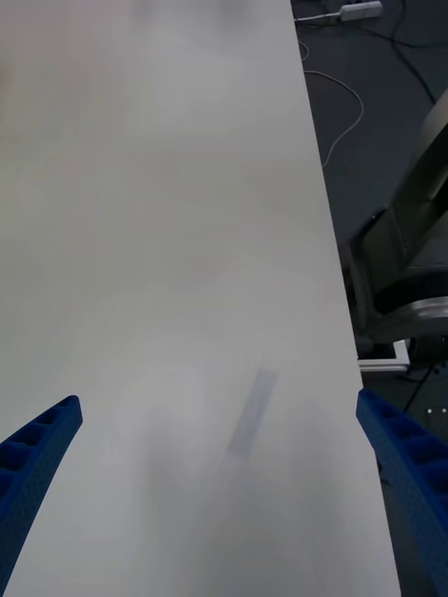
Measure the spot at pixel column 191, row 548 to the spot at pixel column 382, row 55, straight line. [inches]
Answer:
I get 85.9 inches.
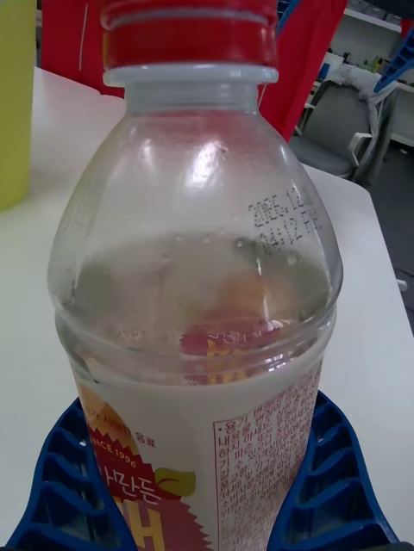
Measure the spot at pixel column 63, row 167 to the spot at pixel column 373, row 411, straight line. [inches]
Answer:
I get 16.7 inches.
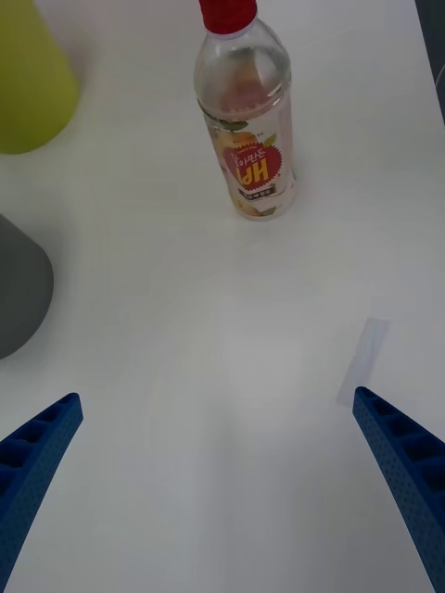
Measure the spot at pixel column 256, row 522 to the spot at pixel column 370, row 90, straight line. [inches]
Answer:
I get 17.5 inches.
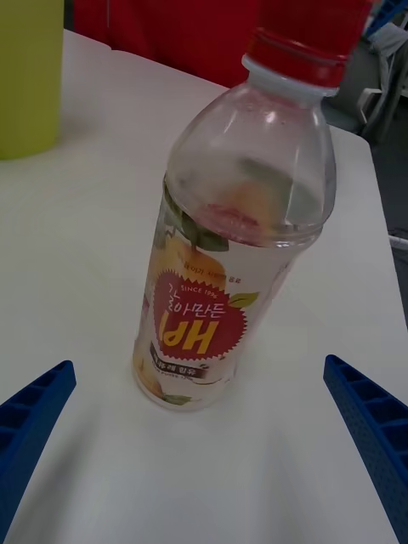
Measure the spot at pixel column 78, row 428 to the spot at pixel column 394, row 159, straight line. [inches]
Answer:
I get 129.6 inches.
